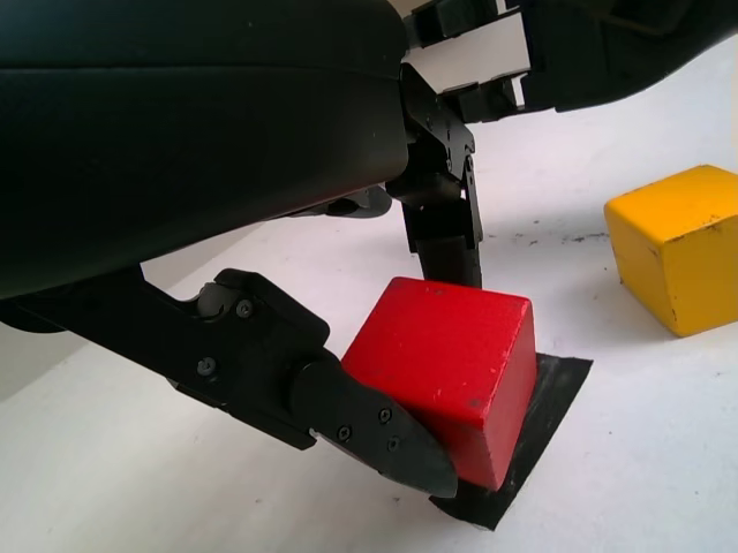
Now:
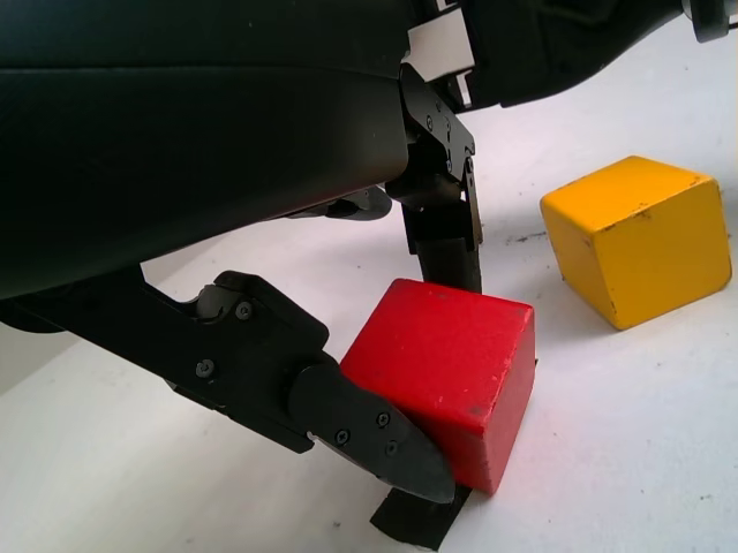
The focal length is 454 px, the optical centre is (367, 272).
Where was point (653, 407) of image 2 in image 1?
[710, 413]
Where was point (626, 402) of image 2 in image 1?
[682, 407]
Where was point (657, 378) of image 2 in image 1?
[716, 386]
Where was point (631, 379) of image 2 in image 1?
[688, 385]
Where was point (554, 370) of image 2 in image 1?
[607, 372]
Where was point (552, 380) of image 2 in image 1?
[607, 381]
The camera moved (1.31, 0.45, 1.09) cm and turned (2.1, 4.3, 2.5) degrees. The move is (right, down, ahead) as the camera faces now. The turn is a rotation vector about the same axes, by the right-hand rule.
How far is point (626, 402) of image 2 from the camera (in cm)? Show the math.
In image 1: (682, 407)
Lens distortion: small
Without the rotation = (682, 407) rotated by (-2.1, -4.3, -2.5) degrees = (643, 406)
Disparity in x = 643 - 626 = 17 px
Pixels from centre = 643 - 367 = 276 px
Depth = (focal length * move right - pixels from centre * move ahead) / disparity = (454 * 1.31 - 276 * 1.09) / 17 = (594.74 - 300.84) / 17 = 293.9 / 17 = 17.3 cm
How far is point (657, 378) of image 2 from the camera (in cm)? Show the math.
In image 1: (716, 386)
Lens distortion: small
Without the rotation = (716, 386) rotated by (-2.1, -4.3, -2.5) degrees = (672, 383)
Disparity in x = 672 - 657 = 15 px
Pixels from centre = 672 - 367 = 305 px
Depth = (focal length * move right - pixels from centre * move ahead) / disparity = (454 * 1.31 - 305 * 1.09) / 15 = (594.74 - 332.45) / 15 = 262.29 / 15 = 17.5 cm
